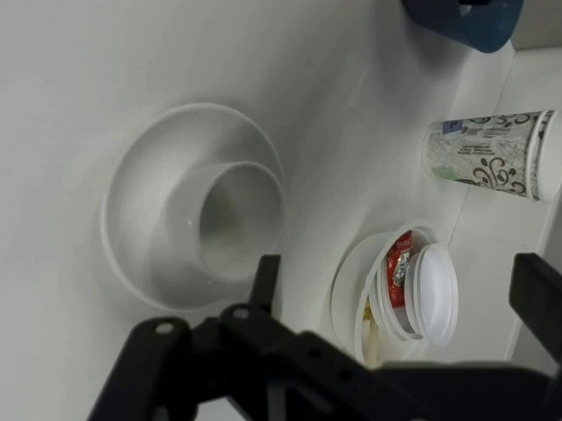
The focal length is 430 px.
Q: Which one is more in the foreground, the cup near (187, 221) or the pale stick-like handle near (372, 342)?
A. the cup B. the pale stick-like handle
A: A. the cup
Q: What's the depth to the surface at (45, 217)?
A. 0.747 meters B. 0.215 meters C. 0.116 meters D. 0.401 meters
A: B. 0.215 meters
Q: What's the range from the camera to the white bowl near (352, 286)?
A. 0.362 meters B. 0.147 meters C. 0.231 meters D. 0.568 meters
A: A. 0.362 meters
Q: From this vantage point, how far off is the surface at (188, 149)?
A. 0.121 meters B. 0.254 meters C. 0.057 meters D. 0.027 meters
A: B. 0.254 meters
